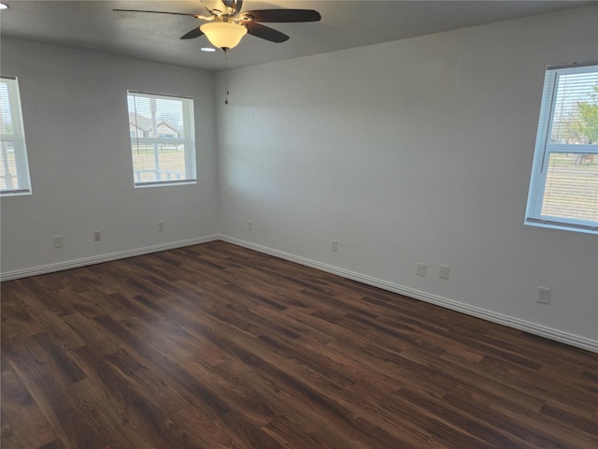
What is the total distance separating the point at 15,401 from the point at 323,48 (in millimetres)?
3736

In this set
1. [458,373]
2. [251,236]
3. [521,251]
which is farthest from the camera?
[251,236]

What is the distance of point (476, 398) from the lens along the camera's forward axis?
221 centimetres

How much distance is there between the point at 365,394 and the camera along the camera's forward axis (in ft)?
7.30

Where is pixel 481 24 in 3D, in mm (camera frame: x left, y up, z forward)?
(-1449, 1583, 2930)

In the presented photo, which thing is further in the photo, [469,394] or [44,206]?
[44,206]

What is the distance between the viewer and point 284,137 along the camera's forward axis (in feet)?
15.0

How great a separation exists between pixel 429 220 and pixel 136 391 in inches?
108

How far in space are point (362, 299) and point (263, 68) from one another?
3.06 metres

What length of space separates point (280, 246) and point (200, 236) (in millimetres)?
1410

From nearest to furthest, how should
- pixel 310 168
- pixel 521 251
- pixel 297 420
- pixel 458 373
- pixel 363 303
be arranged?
pixel 297 420
pixel 458 373
pixel 521 251
pixel 363 303
pixel 310 168

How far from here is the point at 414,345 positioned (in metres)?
2.79

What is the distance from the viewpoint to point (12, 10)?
2.79 m

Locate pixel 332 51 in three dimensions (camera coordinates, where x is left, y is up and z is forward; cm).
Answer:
(-35, 182, 389)

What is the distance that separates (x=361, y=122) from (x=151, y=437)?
3199 millimetres

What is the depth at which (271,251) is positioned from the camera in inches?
196

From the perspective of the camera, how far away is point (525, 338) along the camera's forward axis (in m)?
2.93

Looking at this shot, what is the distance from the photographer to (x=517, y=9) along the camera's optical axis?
2590 mm

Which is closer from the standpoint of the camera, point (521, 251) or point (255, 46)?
point (521, 251)

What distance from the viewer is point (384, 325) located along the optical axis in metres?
3.08

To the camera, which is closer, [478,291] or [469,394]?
[469,394]

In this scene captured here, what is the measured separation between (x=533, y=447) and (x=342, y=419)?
962 mm

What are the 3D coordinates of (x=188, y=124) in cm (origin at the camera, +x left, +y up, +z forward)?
(156, 141, 522)
